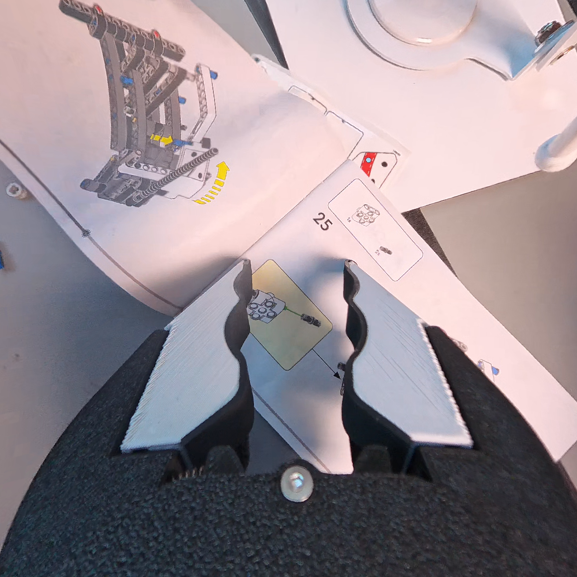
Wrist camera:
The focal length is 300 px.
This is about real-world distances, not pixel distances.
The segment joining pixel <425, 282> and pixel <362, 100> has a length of 4 inches.
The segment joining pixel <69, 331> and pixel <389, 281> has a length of 7 inches.
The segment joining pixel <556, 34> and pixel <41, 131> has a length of 10 inches.
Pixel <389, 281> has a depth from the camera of 6 inches.
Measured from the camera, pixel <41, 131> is 6 inches away.
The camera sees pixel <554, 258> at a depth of 6 inches.
